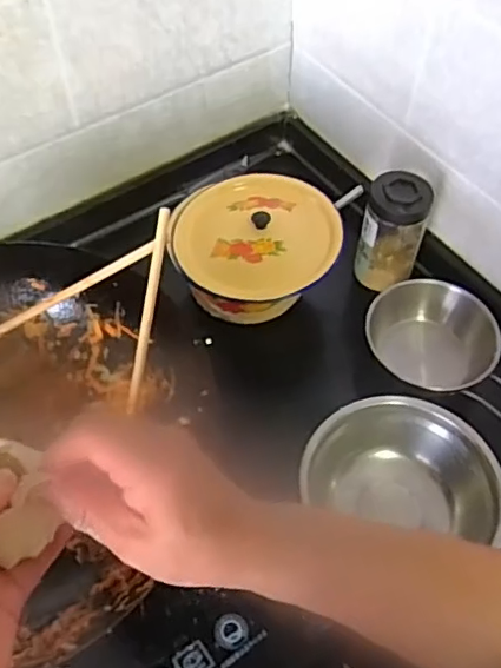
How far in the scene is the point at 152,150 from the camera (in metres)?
0.77

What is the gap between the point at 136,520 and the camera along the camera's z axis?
1.039ft

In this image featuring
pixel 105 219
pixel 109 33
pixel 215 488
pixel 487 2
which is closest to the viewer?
pixel 215 488

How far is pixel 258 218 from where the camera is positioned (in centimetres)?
66.1

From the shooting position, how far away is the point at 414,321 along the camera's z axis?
0.69 meters

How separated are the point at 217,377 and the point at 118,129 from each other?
0.29m

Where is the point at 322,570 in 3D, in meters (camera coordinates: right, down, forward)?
(0.036, 0.118, 0.331)

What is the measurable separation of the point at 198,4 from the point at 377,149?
24.7cm

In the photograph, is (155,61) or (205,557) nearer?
(205,557)

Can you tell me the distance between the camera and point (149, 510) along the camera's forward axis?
316 millimetres

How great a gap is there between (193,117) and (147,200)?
0.11 meters

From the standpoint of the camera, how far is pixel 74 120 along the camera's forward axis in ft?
2.24

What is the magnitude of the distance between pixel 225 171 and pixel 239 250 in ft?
0.75

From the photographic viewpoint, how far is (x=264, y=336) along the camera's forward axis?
2.332 ft

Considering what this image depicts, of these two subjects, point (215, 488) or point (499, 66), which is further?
point (499, 66)

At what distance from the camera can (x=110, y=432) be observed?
1.024 ft

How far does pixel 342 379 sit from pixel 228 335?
0.535ft

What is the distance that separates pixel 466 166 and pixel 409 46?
129 mm

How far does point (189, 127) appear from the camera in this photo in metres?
0.79

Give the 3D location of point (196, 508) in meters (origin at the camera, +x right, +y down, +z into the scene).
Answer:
(-0.025, 0.082, 0.315)

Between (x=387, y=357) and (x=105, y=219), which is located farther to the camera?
(x=105, y=219)

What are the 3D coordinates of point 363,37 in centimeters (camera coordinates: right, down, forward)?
(11.8, -30.9, 69.0)

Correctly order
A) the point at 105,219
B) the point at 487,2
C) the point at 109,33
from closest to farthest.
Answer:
the point at 487,2 → the point at 109,33 → the point at 105,219
